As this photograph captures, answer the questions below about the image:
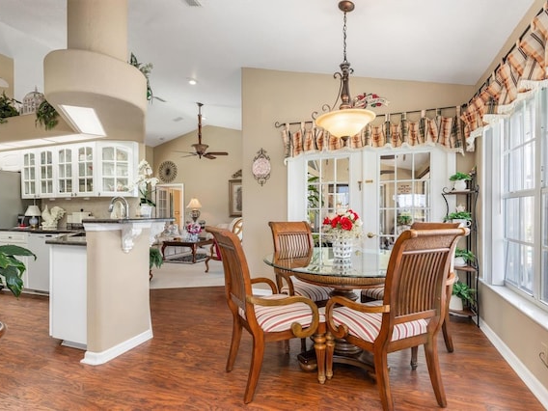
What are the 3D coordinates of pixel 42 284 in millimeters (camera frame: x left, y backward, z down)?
(3161, -4344, 1077)

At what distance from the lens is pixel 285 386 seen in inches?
81.6

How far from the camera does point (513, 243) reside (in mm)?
2698

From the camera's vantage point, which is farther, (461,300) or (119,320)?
(461,300)

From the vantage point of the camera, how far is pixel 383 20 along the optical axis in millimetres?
2632

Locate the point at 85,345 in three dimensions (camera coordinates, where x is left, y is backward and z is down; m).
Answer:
(1.59, -2.67, 1.18)

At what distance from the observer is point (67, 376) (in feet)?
7.35

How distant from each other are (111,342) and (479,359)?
288 cm

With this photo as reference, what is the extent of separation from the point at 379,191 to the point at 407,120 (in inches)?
35.1

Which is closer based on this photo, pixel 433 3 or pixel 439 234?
pixel 439 234

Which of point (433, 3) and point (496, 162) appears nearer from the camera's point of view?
point (433, 3)

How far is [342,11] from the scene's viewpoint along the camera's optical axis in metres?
2.57

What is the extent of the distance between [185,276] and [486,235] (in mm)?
4503

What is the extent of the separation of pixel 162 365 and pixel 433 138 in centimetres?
348

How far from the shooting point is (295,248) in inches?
126

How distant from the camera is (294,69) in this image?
4.03 meters

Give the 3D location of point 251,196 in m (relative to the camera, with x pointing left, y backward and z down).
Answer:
(0.31, -4.30, -0.13)

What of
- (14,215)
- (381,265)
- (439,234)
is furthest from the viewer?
(14,215)

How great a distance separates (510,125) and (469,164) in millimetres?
759

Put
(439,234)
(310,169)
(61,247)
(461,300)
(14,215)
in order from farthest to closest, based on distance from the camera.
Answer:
(14,215)
(310,169)
(461,300)
(61,247)
(439,234)

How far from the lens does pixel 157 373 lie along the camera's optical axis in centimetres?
225

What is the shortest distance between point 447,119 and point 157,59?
3698mm

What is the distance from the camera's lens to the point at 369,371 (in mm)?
2142
